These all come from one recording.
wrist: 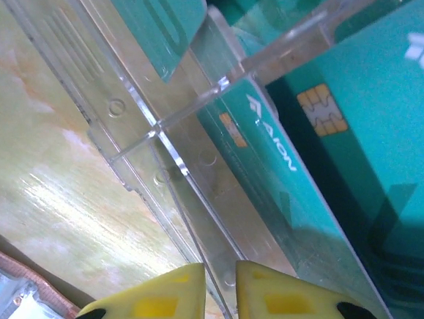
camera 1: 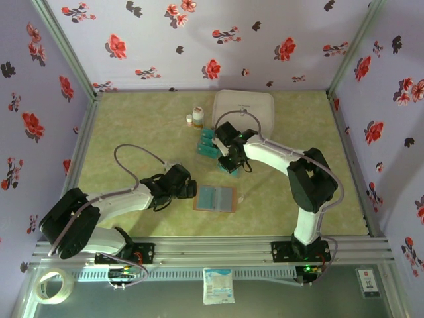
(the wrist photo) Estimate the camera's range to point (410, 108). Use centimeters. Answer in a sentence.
The distance between the lens and point (410, 108) is 5.0 cm.
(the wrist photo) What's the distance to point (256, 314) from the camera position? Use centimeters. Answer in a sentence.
From the lens, point (256, 314) is about 6.0 cm away.
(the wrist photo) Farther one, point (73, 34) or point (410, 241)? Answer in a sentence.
Given point (73, 34) and point (410, 241), the farther one from the lens is point (73, 34).
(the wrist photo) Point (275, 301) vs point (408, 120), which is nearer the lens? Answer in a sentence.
For point (275, 301) versus point (408, 120), closer to the camera is point (408, 120).
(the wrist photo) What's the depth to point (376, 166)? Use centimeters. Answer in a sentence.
Point (376, 166) is at a depth of 6.2 cm.
